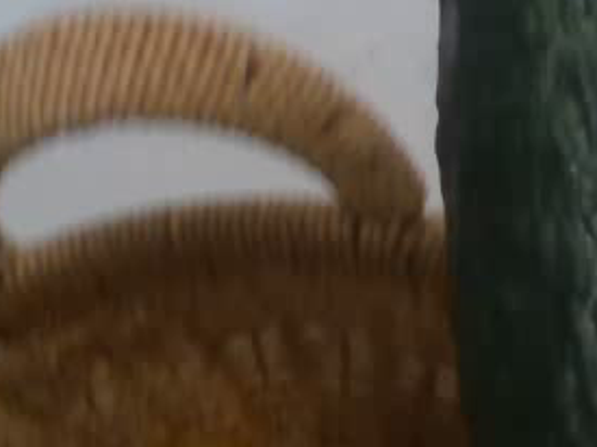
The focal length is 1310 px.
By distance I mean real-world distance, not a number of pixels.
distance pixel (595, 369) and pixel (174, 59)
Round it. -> approx. 0.12 metres
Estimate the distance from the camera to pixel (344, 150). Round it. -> approx. 0.25 metres
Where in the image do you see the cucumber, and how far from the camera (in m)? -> (585, 267), 0.15 metres
